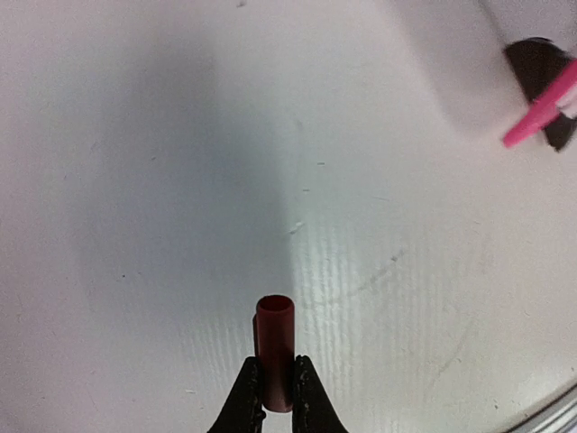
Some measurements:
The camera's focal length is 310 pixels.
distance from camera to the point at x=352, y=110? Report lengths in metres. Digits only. 0.141
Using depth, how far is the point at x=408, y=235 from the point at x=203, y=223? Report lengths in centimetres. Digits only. 10.2
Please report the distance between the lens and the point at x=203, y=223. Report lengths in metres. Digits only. 0.139
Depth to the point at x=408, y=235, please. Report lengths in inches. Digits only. 5.8
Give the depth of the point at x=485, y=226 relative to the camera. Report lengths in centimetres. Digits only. 15.2
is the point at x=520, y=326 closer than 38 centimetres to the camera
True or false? true
